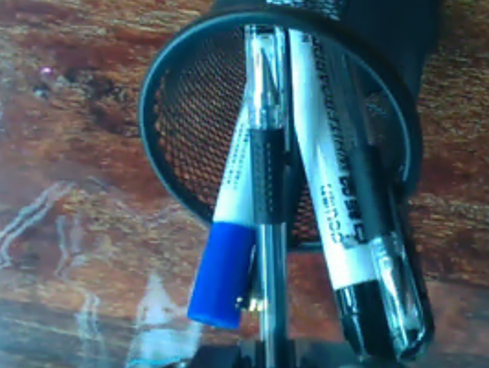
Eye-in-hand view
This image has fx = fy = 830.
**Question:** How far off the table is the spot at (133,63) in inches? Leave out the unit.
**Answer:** 0.0

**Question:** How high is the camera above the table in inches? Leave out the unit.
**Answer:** 11.8

